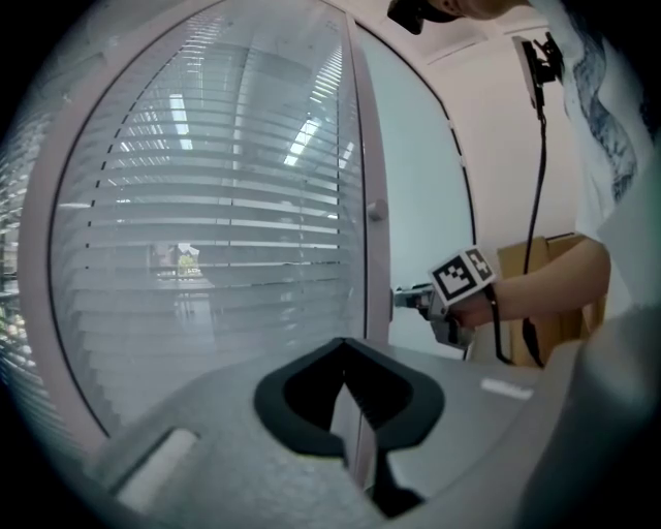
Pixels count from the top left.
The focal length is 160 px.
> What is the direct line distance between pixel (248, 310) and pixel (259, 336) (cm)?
3.1 cm
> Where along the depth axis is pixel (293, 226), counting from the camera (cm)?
16.5 cm
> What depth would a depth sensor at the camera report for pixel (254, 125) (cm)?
13.1 cm
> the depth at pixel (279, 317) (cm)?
15.5 cm
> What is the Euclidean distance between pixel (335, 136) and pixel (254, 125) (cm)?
11.4 cm
